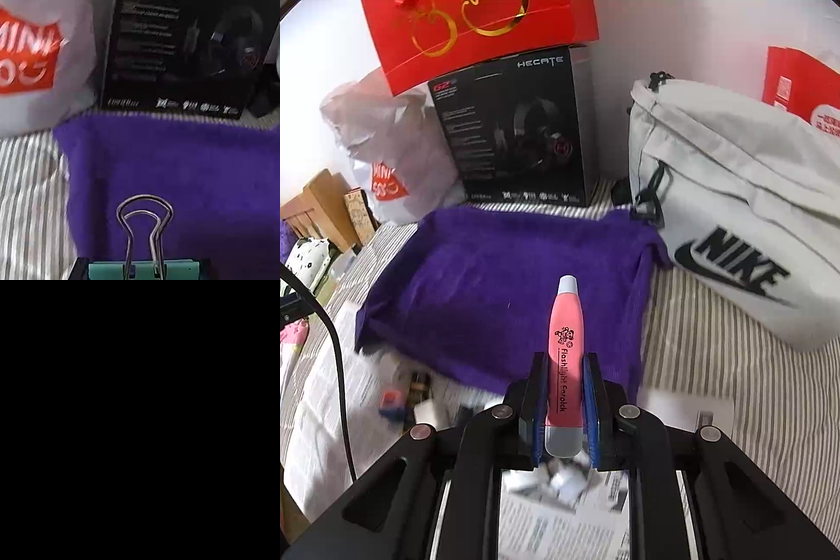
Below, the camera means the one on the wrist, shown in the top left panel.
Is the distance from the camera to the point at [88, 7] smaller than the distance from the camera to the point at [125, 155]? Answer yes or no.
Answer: Yes
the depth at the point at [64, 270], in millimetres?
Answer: 233 mm
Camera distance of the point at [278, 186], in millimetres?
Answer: 344 mm
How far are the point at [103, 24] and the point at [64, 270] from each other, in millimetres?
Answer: 282 mm
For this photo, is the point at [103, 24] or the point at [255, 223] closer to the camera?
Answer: The point at [255, 223]
